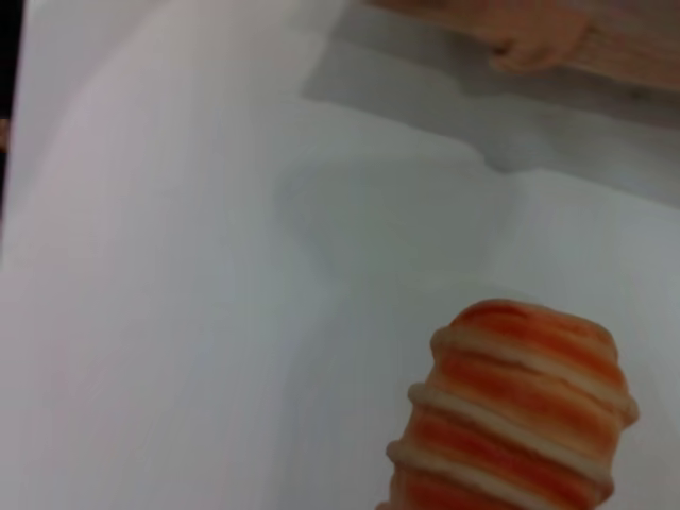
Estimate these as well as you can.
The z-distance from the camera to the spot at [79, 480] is 9 inches.
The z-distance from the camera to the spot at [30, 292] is 11 inches.
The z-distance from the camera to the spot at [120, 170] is 12 inches.
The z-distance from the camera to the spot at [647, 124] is 11 inches.
